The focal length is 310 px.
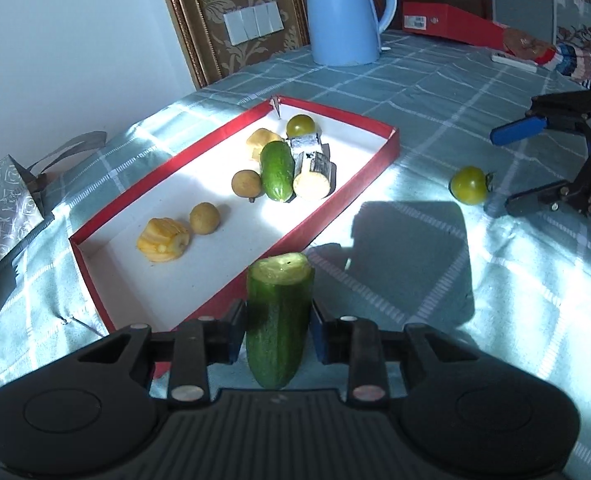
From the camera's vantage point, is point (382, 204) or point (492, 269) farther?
point (382, 204)

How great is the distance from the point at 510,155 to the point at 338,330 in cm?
32.4

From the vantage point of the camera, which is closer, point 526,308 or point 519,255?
point 526,308

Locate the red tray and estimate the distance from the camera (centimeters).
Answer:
(332,209), 24.4 centimeters

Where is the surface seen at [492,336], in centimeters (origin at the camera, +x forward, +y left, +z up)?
(16.8, -13.2, -6.5)

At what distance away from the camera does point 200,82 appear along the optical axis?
63.3cm

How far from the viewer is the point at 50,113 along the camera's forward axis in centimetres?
48.0

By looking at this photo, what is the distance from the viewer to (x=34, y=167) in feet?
1.27

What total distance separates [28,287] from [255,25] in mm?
755

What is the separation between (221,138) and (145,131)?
0.743 feet

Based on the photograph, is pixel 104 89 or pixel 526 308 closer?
pixel 526 308

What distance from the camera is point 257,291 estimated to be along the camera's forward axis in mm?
137

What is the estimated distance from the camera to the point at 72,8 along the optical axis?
1.270 ft

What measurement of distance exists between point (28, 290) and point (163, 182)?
0.716 ft

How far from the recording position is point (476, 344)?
0.17 metres

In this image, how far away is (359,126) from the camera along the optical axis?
1.058 ft

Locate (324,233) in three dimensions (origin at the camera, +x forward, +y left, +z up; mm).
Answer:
(254, -24, 5)

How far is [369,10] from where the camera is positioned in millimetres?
489
